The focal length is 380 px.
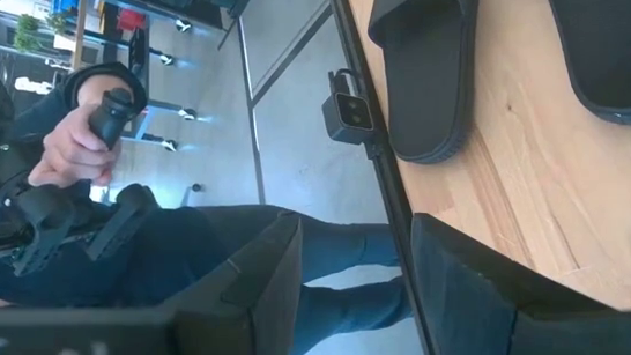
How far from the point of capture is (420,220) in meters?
0.096

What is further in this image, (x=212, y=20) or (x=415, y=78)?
(x=212, y=20)

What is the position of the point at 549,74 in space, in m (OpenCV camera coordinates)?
(0.177, -0.077, 0.273)

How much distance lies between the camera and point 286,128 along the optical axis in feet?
7.304

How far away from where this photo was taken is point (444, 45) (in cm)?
32.1

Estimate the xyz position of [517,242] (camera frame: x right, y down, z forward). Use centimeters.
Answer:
(15.5, 5.0, 28.3)

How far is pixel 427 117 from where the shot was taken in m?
0.331

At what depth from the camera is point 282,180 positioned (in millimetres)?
2193

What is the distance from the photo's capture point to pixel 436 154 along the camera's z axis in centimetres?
32.2

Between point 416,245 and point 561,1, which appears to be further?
point 561,1

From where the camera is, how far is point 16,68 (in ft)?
11.053

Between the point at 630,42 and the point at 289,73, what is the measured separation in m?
2.144

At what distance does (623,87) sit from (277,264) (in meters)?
0.244

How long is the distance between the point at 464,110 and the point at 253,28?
2.718 meters

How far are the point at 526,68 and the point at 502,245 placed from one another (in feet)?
0.464

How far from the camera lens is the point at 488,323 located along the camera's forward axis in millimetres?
63
